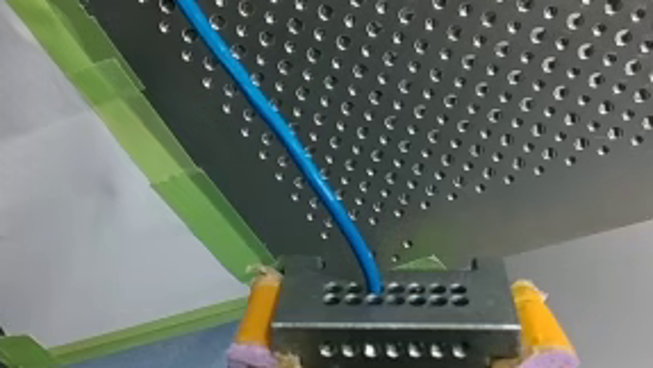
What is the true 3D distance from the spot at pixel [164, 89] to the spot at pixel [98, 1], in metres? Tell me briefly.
They're about 0.062 m apart.
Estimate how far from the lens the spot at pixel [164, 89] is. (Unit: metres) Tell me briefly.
I'd say 0.436 m.
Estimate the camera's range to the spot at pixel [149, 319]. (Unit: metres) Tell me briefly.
Looks like 0.611 m.
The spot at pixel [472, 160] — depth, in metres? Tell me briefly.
Roughly 0.430 m.
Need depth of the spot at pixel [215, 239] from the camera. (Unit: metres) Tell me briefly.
About 0.520 m.
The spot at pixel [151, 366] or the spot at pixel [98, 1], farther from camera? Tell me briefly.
Farther: the spot at pixel [151, 366]
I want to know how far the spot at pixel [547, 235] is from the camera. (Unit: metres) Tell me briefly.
0.461 m or so.
